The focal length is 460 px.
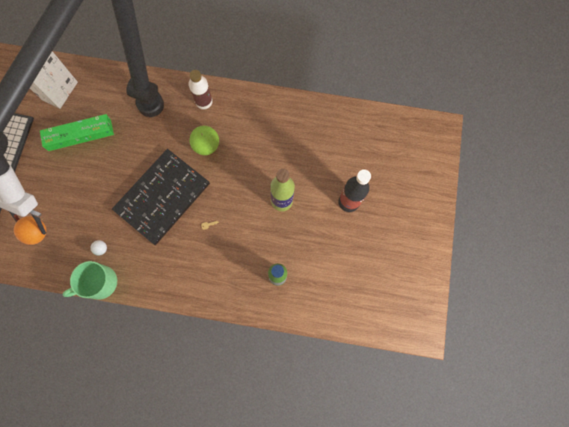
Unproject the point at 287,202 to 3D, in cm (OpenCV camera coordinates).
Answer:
(0.8, -2.9, 118.8)

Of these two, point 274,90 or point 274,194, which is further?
point 274,90

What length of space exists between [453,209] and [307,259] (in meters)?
0.430

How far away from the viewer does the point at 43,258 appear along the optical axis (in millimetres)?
1231

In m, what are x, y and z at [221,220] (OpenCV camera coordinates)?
(-0.173, 0.018, 1.263)

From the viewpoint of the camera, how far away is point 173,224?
49.29 inches

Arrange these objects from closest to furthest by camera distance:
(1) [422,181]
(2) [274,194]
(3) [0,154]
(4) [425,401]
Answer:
1. (3) [0,154]
2. (2) [274,194]
3. (1) [422,181]
4. (4) [425,401]

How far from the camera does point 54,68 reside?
123.5 cm

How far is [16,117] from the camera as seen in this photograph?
1.307 m

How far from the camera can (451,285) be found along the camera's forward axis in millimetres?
1988

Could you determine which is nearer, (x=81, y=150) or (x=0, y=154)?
(x=0, y=154)

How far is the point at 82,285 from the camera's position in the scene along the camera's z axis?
47.48 inches

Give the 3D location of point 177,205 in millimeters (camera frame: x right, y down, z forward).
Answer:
(-291, -22, 1250)

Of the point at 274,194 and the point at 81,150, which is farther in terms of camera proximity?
the point at 81,150

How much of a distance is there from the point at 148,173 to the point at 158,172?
27 millimetres

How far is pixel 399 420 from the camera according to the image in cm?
185.8

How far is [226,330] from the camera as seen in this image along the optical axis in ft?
6.331

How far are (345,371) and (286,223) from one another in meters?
0.921

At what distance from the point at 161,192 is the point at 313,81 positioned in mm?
1208

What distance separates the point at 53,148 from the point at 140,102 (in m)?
0.283

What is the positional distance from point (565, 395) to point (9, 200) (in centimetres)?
210.4

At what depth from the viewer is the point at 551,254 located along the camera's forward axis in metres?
2.026

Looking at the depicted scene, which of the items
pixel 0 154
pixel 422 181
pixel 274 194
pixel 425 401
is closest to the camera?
pixel 0 154
